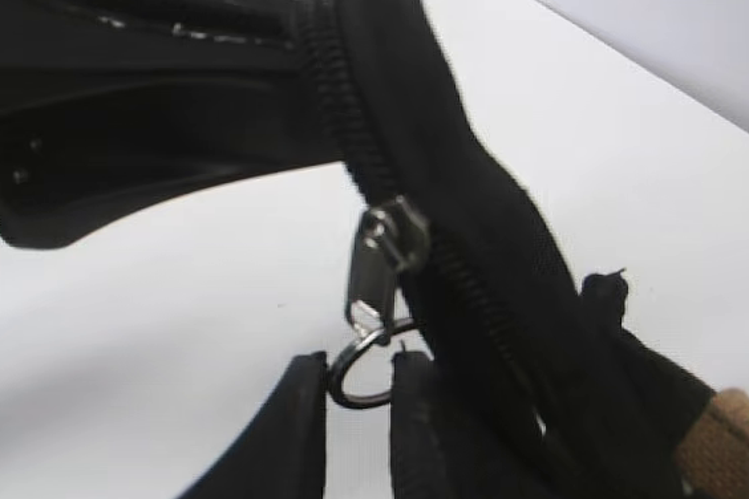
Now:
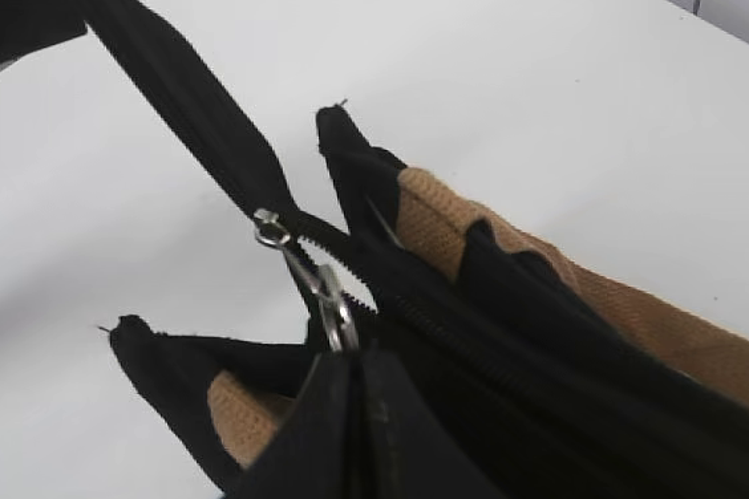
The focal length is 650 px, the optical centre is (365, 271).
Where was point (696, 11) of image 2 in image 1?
out of view
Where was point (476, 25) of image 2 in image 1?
[606, 176]
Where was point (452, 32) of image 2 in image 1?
[579, 178]
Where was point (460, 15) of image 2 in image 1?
[588, 162]
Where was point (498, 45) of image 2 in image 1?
[632, 201]
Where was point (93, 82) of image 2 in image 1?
hidden
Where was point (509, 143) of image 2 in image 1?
[645, 312]
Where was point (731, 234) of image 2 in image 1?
out of view
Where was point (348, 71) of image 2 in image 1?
hidden
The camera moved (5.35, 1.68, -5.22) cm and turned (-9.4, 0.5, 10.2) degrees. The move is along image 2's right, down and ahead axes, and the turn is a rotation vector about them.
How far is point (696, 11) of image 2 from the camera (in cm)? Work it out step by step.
Match in image 1: out of view, so can't triangulate
Depth ~ 43.8 cm
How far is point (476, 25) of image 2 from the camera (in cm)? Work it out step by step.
Match in image 1: (606, 176)
Lens distortion: small
Without the rotation = (606, 176) rotated by (9.4, -0.5, -10.2) degrees = (579, 21)
Parallax in x = 579 - 476 = 103 px
Pixels from centre = 579 - 365 = 214 px
Depth = (focal length * move right - pixels from centre * move ahead) / parallax = (650 * 5.35 - 214 * (-5.22)) / 103 = (3477.5 - (-1117.08)) / 103 = 4594.58 / 103 = 44.6 cm
